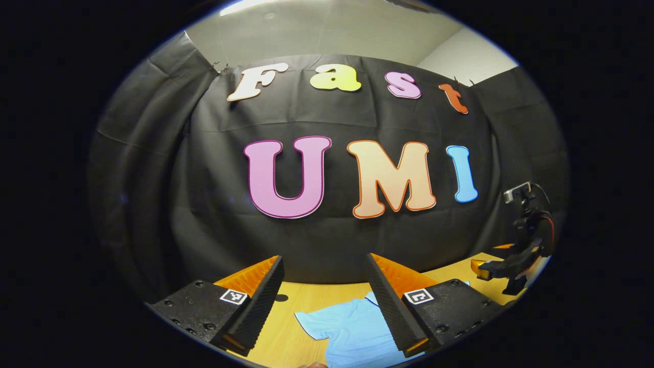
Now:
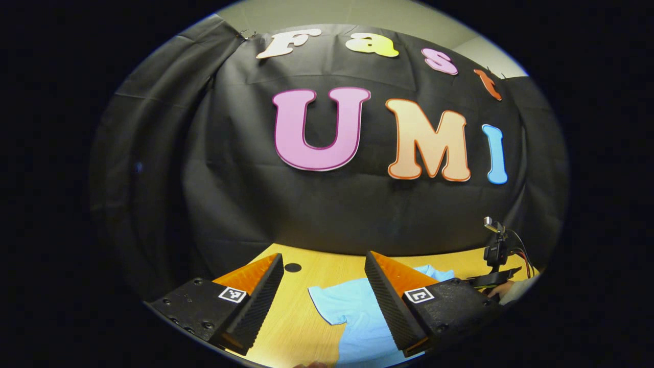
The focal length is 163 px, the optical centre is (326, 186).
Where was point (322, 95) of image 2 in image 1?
[287, 145]
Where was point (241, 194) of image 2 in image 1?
[227, 239]
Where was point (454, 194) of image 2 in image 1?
[422, 221]
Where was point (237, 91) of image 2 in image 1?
[212, 139]
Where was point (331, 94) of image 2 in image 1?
[295, 144]
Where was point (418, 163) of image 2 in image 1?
[381, 202]
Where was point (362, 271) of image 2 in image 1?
[343, 298]
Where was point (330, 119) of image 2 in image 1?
[297, 170]
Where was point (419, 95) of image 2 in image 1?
[380, 131]
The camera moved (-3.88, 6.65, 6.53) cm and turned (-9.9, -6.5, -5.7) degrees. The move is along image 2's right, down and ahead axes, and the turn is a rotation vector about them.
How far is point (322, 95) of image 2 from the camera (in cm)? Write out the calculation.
In image 1: (287, 145)
Lens distortion: too large to triangulate
Depth: about 45.1 cm
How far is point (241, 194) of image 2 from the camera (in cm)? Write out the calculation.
In image 1: (227, 239)
Lens distortion: too large to triangulate
Depth: about 50.3 cm
